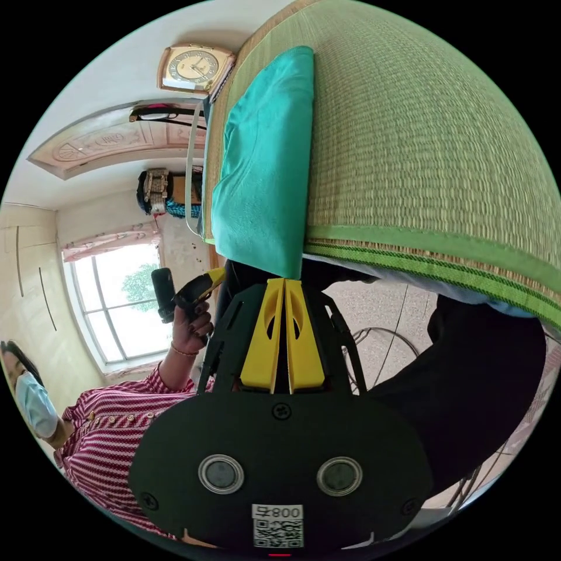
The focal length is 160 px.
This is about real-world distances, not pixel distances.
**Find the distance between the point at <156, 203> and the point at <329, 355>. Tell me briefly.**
Roughly 228.8 centimetres.

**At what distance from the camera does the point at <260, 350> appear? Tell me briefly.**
About 7.1 centimetres from the camera.

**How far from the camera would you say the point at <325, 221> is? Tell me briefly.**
Roughly 14.8 centimetres from the viewpoint.

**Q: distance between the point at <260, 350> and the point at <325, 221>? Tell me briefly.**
Straight line: 13.2 centimetres.

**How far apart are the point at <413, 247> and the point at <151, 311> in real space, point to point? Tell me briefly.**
They're about 352.4 centimetres apart.

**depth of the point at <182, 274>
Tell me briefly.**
It's about 250.0 centimetres away.

